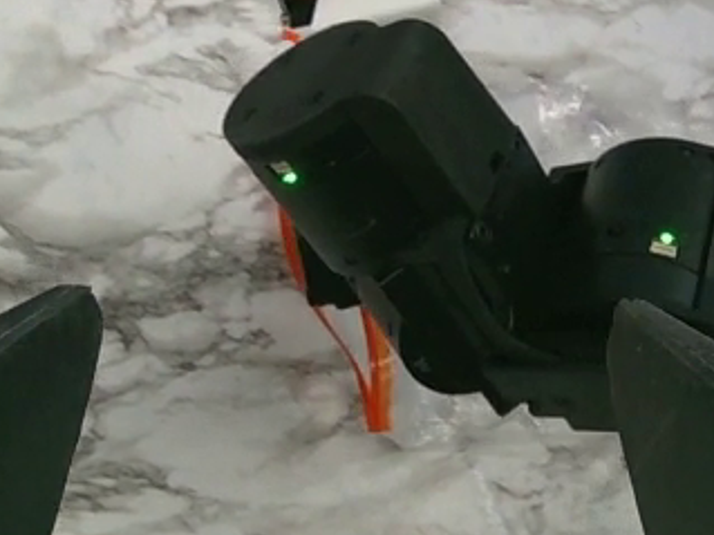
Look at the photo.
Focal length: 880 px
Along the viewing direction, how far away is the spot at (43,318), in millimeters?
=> Estimated at 130 mm.
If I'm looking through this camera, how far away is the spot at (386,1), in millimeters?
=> It's about 331 mm away.
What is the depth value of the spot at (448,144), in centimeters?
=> 24.5 cm or so.
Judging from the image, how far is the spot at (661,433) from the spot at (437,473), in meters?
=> I'd say 0.352 m.
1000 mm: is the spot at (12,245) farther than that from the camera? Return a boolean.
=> False
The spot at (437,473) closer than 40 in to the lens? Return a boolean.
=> True
